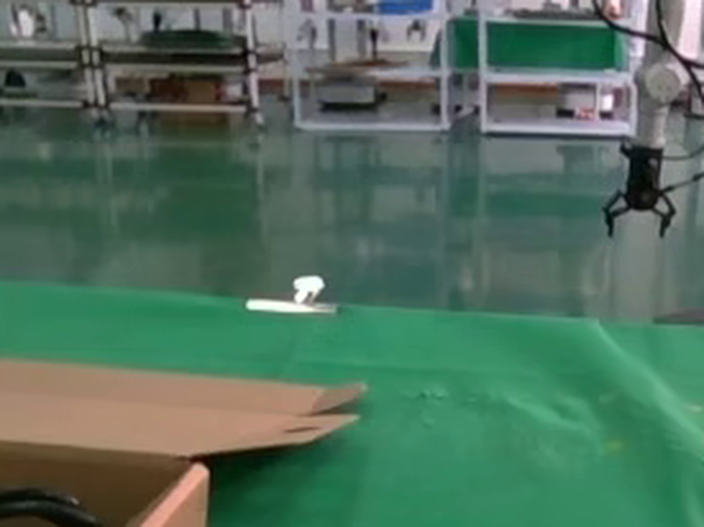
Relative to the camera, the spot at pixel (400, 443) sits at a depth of 0.6 meters.
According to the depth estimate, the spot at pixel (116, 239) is 3.2 meters from the camera.
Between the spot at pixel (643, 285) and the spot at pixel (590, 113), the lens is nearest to the spot at pixel (643, 285).
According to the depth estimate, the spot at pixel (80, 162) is 4.2 meters from the camera.
